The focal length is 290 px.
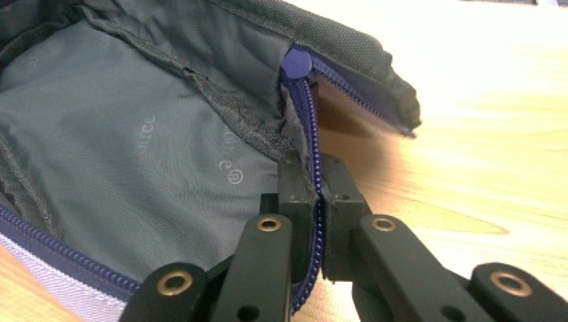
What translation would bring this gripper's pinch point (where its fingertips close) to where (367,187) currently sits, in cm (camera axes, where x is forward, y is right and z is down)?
(5.5, 4.0, 0.6)

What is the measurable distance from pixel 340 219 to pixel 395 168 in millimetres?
107

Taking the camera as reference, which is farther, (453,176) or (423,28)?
(423,28)

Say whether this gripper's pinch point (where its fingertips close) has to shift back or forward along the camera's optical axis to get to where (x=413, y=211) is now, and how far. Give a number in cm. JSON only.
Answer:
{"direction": "forward", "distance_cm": 4.5}

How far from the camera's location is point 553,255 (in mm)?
140

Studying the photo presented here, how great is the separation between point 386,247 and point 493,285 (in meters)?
0.02

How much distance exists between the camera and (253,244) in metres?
0.07

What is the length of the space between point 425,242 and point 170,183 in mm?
141

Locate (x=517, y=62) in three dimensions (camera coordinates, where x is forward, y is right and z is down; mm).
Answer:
(213, 174, -73)

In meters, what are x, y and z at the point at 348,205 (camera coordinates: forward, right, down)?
(0.078, 0.018, 0.012)

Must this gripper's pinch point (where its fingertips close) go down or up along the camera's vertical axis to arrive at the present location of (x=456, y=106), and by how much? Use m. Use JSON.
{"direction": "up", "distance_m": 0.045}

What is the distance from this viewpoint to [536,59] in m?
0.21

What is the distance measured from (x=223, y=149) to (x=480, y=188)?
0.487ft

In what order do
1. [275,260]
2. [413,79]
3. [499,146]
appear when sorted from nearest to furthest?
[275,260] < [499,146] < [413,79]

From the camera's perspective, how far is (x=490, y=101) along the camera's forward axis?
0.639 feet

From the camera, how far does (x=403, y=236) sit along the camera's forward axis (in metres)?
0.07

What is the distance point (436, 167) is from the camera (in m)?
0.17

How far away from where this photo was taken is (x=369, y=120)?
193 mm

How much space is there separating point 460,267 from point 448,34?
0.19 metres

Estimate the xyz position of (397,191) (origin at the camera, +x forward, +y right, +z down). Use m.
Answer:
(0.164, 0.065, 0.017)

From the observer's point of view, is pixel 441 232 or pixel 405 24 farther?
pixel 405 24

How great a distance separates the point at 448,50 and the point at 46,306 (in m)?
0.30

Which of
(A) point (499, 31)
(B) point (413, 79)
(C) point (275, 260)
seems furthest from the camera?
(A) point (499, 31)

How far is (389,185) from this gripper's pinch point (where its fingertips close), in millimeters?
75

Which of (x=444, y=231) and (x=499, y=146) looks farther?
(x=499, y=146)

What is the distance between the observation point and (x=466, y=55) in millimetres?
221

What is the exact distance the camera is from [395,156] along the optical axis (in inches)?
6.96
